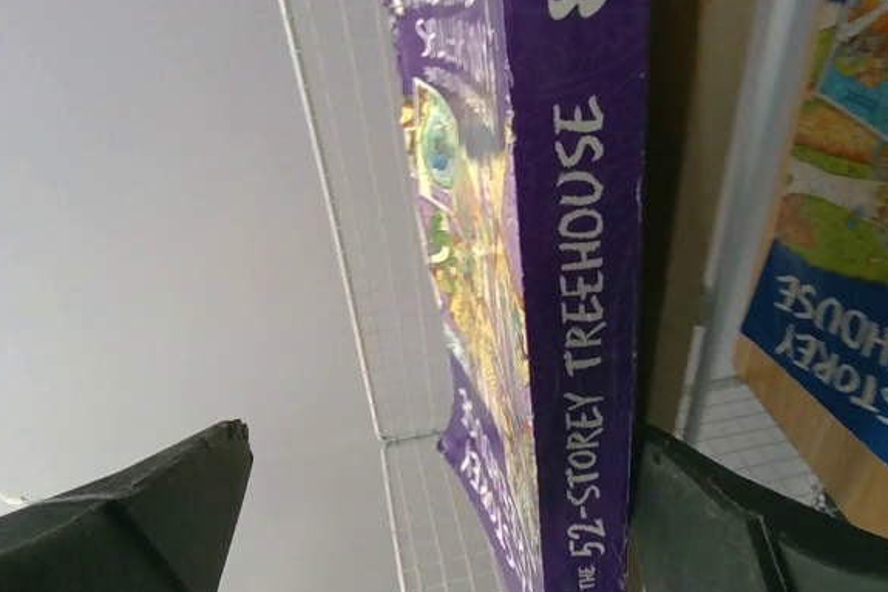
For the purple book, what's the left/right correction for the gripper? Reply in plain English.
From here, 14 mm to the right.

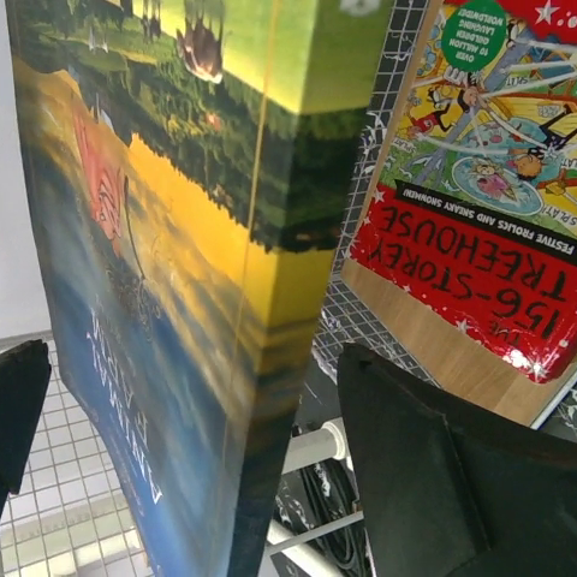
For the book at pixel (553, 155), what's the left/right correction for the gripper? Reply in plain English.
From here, 159 mm to the right.

